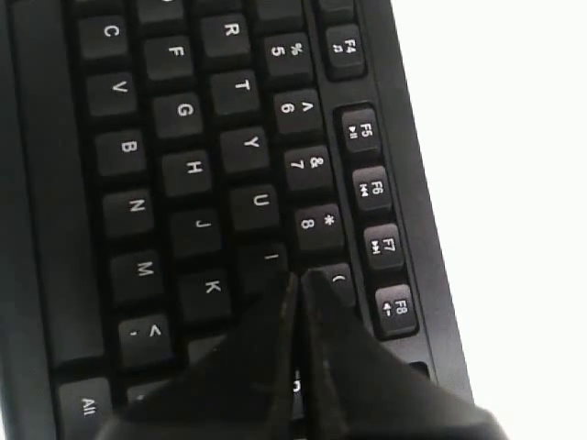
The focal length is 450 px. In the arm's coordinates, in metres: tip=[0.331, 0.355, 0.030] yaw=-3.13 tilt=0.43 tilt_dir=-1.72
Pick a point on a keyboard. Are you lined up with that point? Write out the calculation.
Keyboard: pixel (183, 110)
Spot straight below the gripper: (291, 314)
Offset right in the picture ≈ -0.035 m
Offset up in the picture ≈ 0.063 m
Picture right, in the arm's axes = (cos(yaw), sin(yaw)) = (cos(-3.13), sin(-3.13)) = (-1.000, -0.012)
Picture up, in the arm's axes = (-sin(yaw), cos(yaw)) = (0.012, -1.000)
Move = offset right × picture right + offset up × picture up = -0.035 × (-1.000, -0.012) + 0.063 × (0.012, -1.000) = (0.036, -0.063) m
Target = tip + move = (0.331, 0.355) + (0.036, -0.063) = (0.367, 0.292) m
Length of the move = √(0.036² + (-0.063)²) = 0.073 m
Lined up (within 0.02 m)? 0.073 ≥ 0.02, so no
